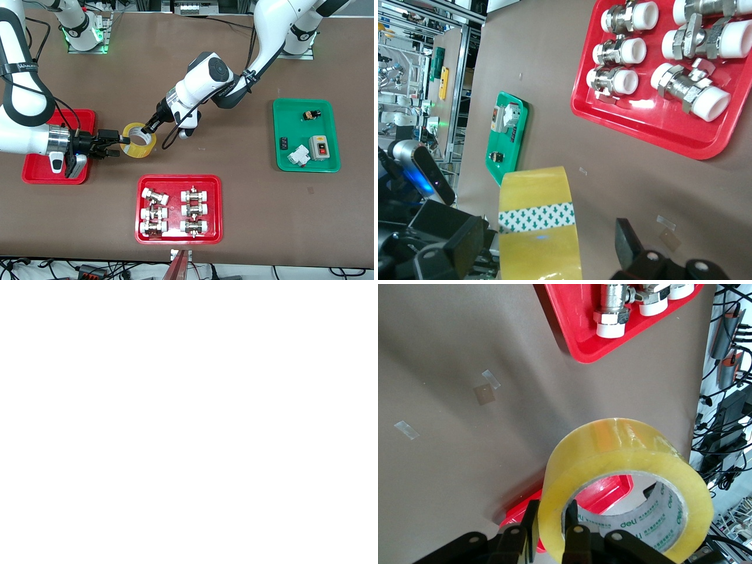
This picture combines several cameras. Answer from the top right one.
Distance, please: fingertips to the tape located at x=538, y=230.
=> 1.0 cm.
